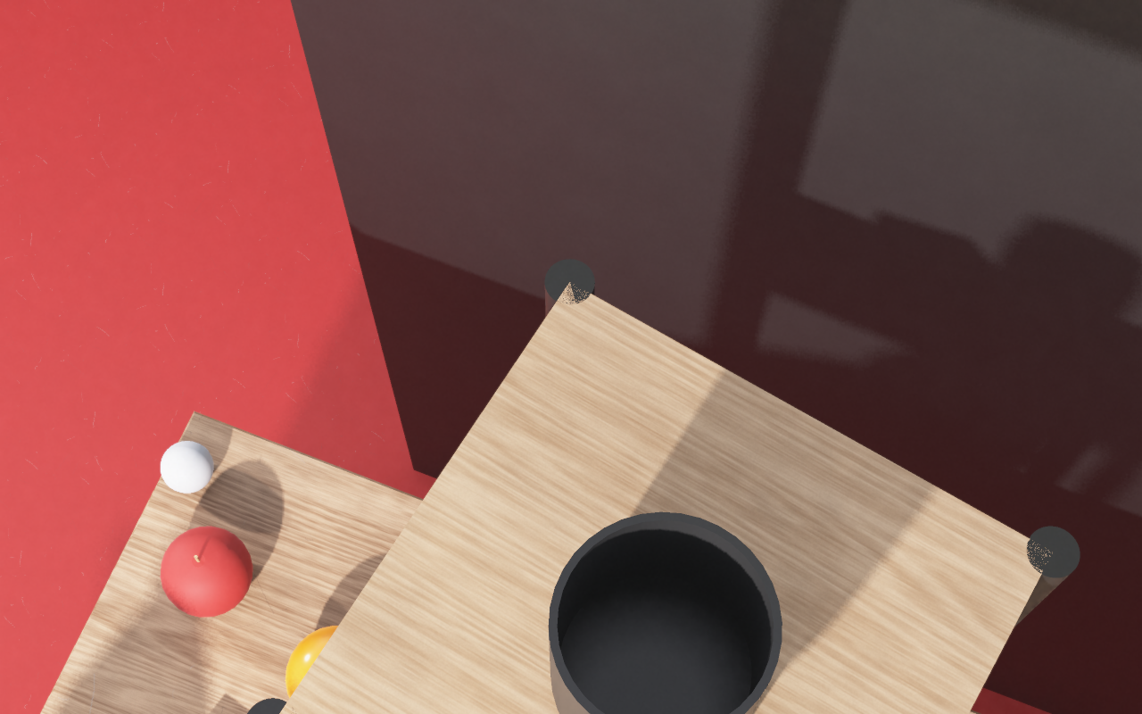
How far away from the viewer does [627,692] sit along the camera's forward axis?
0.648m

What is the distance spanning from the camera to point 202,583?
124.3 cm

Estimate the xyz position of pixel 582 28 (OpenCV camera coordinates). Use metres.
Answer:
(0.007, -0.220, 1.153)

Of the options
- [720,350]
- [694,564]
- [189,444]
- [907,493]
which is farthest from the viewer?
[720,350]

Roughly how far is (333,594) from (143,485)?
1063mm

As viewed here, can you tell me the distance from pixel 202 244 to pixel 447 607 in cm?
183.7

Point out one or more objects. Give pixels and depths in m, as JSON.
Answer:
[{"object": "ball", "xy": [186, 467], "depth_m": 1.297}]

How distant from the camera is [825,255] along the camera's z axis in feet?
4.299

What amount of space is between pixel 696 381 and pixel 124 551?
2.427ft

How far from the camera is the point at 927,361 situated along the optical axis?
55.42 inches

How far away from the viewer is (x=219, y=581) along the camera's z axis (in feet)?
4.086

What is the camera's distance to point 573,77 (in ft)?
3.988

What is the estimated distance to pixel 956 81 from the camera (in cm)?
104.6

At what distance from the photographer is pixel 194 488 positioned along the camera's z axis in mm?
1306

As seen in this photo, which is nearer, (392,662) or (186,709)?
(392,662)

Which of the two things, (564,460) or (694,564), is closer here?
(694,564)

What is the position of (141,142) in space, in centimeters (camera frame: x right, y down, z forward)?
(-61.9, -30.9, 248.2)

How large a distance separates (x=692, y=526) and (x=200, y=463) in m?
0.774
